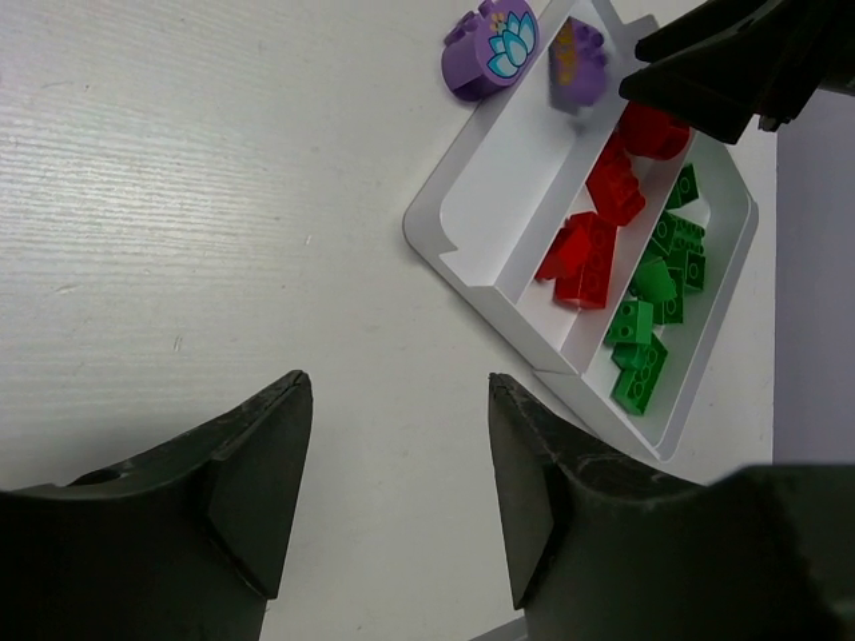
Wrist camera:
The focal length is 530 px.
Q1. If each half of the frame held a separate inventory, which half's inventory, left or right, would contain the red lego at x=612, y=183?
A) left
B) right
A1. B)

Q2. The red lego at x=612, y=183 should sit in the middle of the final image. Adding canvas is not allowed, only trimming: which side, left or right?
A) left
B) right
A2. A)

